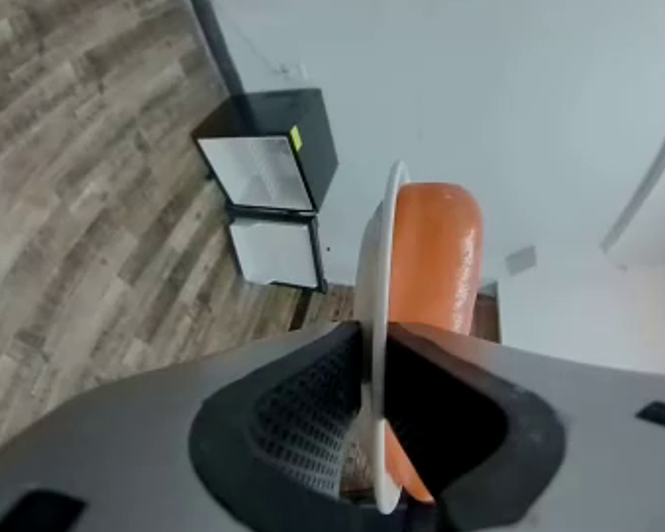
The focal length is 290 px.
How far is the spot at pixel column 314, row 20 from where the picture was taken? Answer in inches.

32.4 in

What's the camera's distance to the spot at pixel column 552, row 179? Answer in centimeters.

118.0 cm

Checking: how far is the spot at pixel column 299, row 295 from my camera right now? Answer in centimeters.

230.4 cm

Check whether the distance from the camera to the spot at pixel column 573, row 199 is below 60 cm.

No

